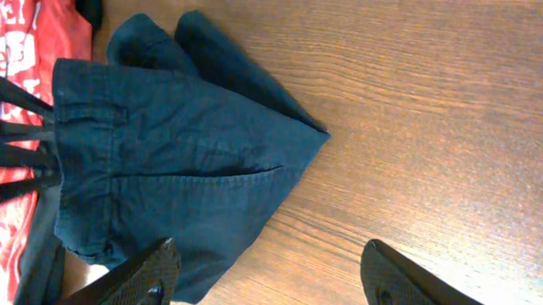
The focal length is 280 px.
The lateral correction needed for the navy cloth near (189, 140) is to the left.
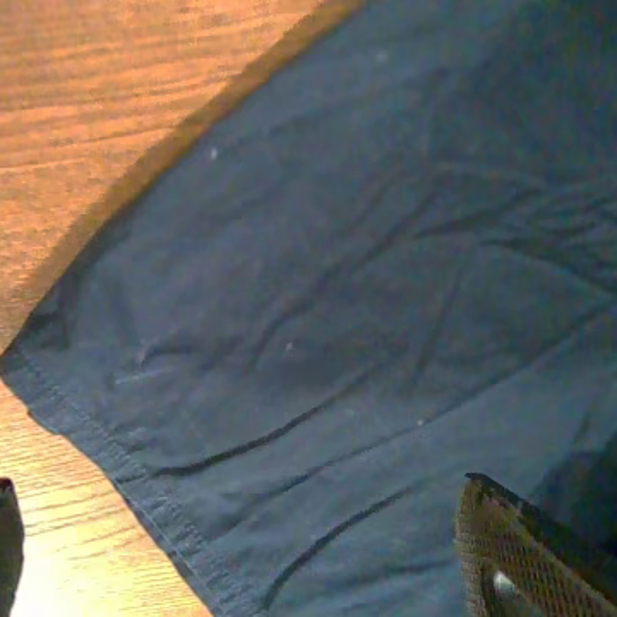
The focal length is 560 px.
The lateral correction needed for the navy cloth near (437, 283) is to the right.
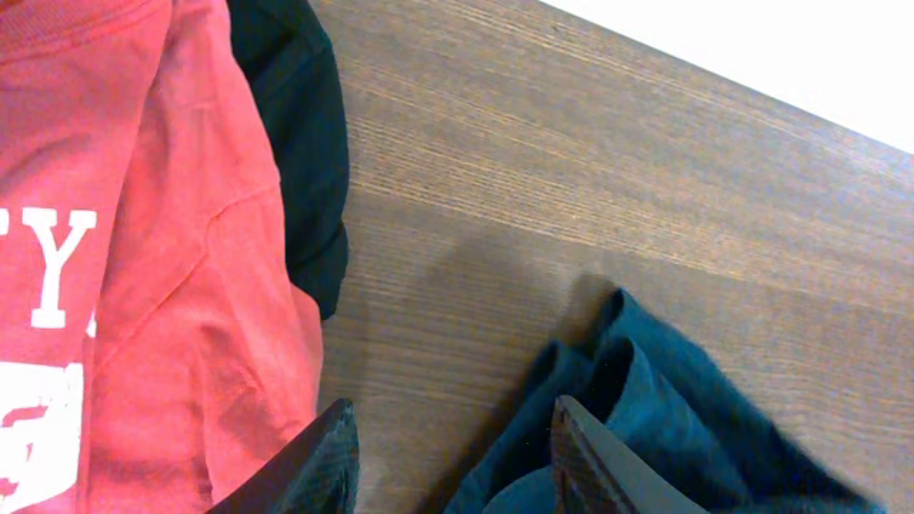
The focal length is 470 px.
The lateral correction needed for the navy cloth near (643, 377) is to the right.
